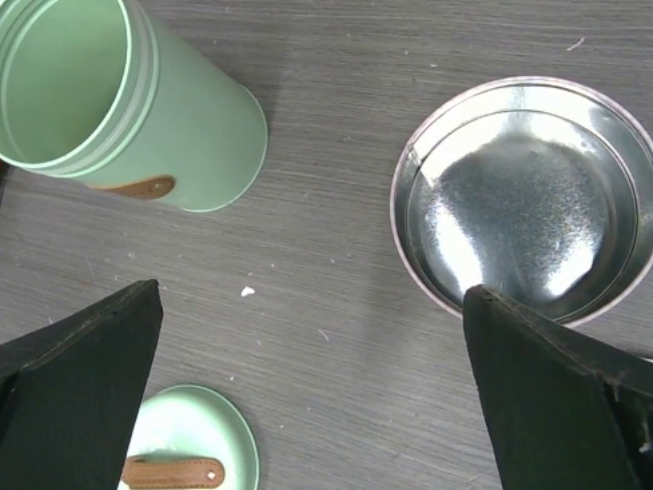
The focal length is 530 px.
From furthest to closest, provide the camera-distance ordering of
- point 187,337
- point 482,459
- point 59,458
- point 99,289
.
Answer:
point 99,289
point 187,337
point 482,459
point 59,458

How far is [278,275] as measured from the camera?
1.228 ft

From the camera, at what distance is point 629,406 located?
7.3 centimetres

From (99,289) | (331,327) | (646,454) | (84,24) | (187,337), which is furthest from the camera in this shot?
(99,289)

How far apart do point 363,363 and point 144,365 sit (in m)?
0.231

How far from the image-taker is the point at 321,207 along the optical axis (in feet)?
1.210

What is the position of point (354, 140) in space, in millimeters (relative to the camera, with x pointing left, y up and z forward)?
(-20, 73, 365)

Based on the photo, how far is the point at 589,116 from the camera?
287 millimetres

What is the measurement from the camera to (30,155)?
285 millimetres

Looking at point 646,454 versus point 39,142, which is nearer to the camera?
point 646,454

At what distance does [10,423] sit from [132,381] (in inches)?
2.01

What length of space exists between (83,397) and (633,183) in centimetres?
29.9

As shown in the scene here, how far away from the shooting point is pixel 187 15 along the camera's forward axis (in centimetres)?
41.6

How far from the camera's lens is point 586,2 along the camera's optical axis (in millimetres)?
327

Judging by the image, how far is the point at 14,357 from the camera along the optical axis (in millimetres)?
89

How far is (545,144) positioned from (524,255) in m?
0.069

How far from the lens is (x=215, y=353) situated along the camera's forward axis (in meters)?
0.384

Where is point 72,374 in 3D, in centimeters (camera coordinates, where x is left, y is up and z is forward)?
(4.7, -2.4, 9.6)

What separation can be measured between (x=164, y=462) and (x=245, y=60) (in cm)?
29.6

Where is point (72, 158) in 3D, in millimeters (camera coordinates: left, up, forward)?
(121, 41, 245)

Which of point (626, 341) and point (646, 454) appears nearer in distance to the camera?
point (646, 454)

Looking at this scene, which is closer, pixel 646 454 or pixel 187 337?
pixel 646 454

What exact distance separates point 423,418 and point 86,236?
30.0 centimetres
